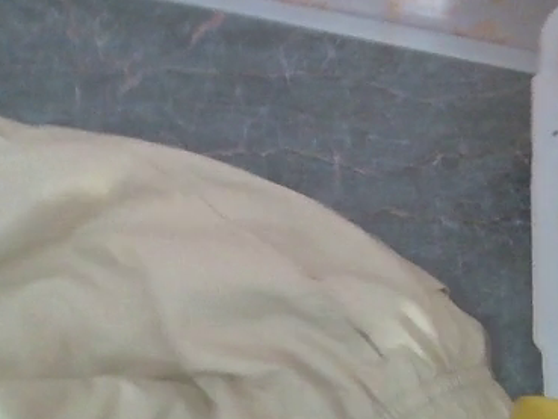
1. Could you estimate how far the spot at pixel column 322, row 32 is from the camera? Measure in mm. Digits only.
458
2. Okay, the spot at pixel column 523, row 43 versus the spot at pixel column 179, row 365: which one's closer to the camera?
spot at pixel column 179, row 365
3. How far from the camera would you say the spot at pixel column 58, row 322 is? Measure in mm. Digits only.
341
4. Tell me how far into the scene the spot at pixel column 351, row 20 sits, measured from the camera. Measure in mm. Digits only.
466
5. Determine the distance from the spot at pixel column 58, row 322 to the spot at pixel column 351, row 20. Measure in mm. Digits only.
311
